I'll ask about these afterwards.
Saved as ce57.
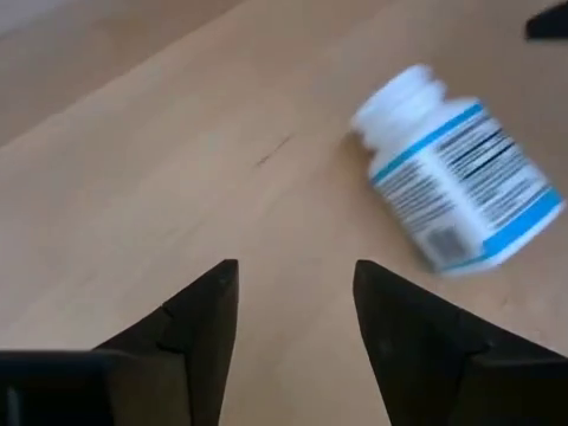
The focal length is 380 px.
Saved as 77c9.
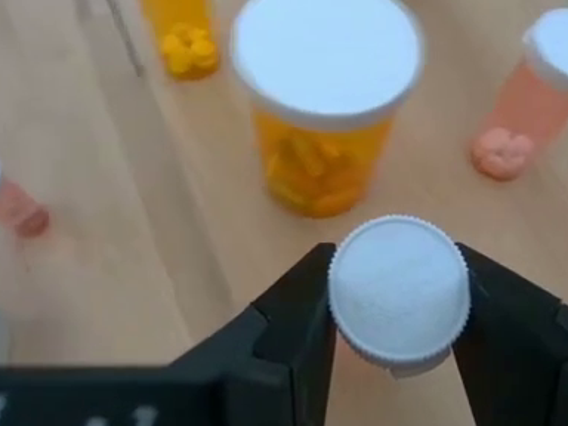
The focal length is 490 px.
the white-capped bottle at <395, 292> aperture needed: 2.7 centimetres
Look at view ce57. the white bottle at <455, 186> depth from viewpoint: 14.3 centimetres
